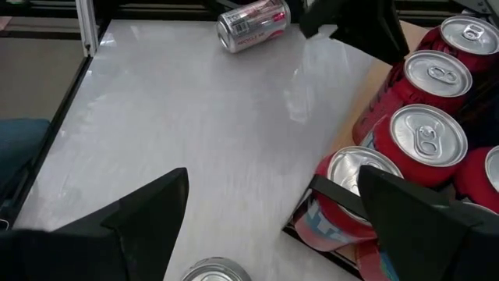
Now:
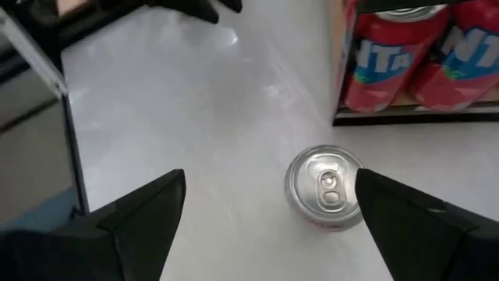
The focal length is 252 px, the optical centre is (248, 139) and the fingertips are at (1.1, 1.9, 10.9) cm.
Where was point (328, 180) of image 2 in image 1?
out of view
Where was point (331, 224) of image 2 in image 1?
out of view
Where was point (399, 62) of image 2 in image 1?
[337, 237]
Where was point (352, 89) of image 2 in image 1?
[301, 222]
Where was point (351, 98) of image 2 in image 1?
[298, 227]
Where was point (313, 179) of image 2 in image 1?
out of view
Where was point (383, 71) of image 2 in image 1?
[324, 232]
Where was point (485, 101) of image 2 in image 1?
out of view
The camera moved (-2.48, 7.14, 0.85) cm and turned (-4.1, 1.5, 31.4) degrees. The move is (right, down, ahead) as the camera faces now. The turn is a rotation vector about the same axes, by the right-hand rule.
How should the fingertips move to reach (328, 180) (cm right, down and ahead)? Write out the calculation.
In image 1: out of view, so can't triangulate
Estimated depth: about 17.2 cm
Right of the camera = (x - centre x) * depth / focal length = (328 - 248) * 17.2 / 252 = 5.5 cm
Down from the camera = (y - centre y) * depth / focal length = (180 - 139) * 17.2 / 252 = 2.8 cm
Offset = (right, down, depth) - fingertips = (5.5, 2.8, 17.2) - (1.1, 1.9, 10.9) = (4.4, 0.9, 6.3) cm
Between the fingers? no
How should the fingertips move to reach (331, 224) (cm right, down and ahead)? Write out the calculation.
In image 1: out of view, so can't triangulate
Estimated depth: about 17.0 cm
Right of the camera = (x - centre x) * depth / focal length = (331 - 248) * 17.0 / 252 = 5.6 cm
Down from the camera = (y - centre y) * depth / focal length = (224 - 139) * 17.0 / 252 = 5.7 cm
Offset = (right, down, depth) - fingertips = (5.6, 5.7, 17.0) - (1.1, 1.9, 10.9) = (4.5, 3.8, 6.1) cm
Between the fingers? no
